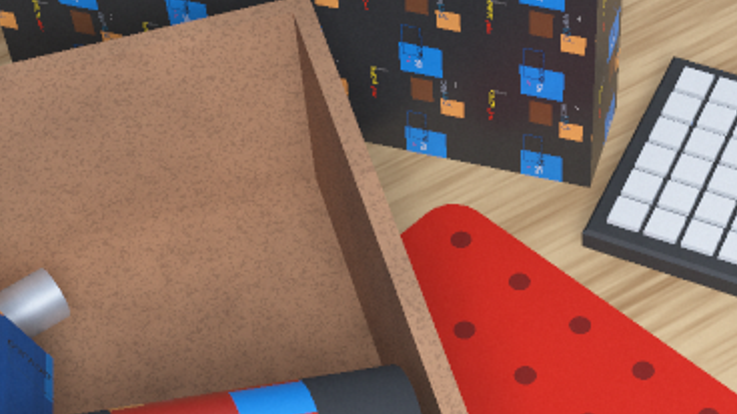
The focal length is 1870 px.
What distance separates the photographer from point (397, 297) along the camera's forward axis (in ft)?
2.473

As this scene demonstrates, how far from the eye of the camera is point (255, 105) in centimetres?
89.8

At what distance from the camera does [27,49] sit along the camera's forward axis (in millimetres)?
997

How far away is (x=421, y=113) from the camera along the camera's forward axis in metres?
0.934

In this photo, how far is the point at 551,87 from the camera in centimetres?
88.9

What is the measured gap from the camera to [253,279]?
0.910 metres

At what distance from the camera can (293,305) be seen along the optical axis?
2.947 feet

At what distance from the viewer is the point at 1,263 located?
0.927 meters
